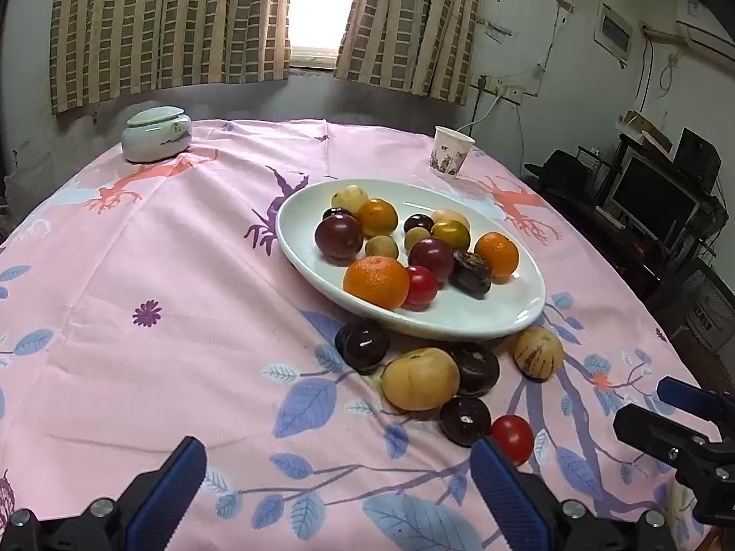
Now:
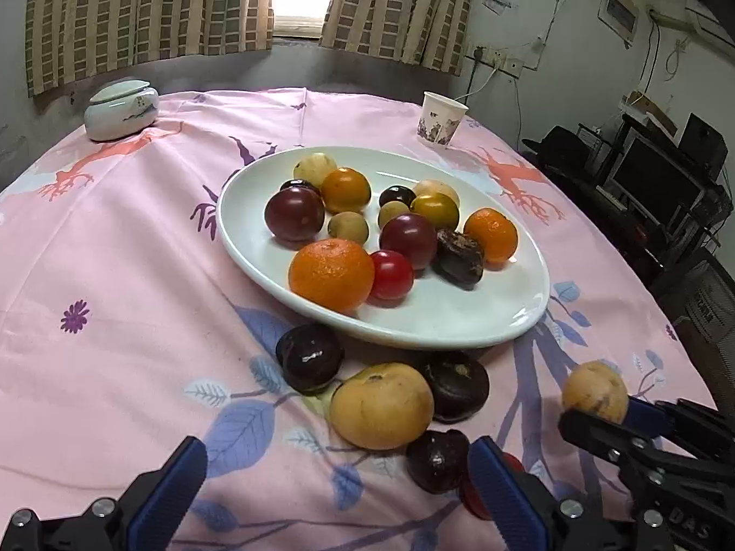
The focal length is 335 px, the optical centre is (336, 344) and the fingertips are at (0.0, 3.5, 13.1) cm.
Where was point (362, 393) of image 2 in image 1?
[409, 364]
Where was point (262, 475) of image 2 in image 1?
[329, 433]
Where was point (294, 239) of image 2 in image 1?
[341, 257]
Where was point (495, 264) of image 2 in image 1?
[500, 279]
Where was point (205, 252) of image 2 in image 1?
[263, 265]
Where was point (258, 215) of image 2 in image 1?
[307, 236]
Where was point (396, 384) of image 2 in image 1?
[433, 358]
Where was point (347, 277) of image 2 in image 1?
[393, 283]
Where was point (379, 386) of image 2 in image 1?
[420, 359]
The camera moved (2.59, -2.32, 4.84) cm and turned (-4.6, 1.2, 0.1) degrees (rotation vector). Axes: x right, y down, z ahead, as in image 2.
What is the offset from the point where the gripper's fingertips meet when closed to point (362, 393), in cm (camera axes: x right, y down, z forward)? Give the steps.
In image 1: (409, 364)
Lens distortion: small
Without the rotation = (409, 364) rotated by (4.6, -1.2, -0.1) degrees = (402, 337)
Disparity in y = 337 - 393 = -56 px
Pixels from centre = 337 - 344 = -7 px
Depth = (focal length · move down - pixels from centre · move ahead) / disparity = (335 · (-2.32) - (-7) · 4.84) / (-56) = (-777.2 - (-33.88)) / (-56) = -743.32 / (-56) = 13.3 cm
Right of the camera = (x - centre x) · depth / focal length = (362 - 336) · 13.3 / 335 = 1.0 cm
Down from the camera = (y - centre y) · depth / focal length = (393 - 344) · 13.3 / 335 = 1.9 cm
From the fingertips = (right, down, depth) - fingertips = (1.0, 1.9, 13.3) - (0.0, 3.5, 13.1) = (1.0, -1.6, 0.2) cm
Between the fingers? maybe
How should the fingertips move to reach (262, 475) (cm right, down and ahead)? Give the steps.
In image 1: (329, 433)
Lens distortion: too large to triangulate
Estimated depth ≈ 13.9 cm
Right of the camera ≈ -3.3 cm
Down from the camera ≈ 5.9 cm
From the fingertips = (right, down, depth) - fingertips = (-3.3, 5.9, 13.9) - (0.0, 3.5, 13.1) = (-3.3, 2.4, 0.8) cm
Between the fingers? no
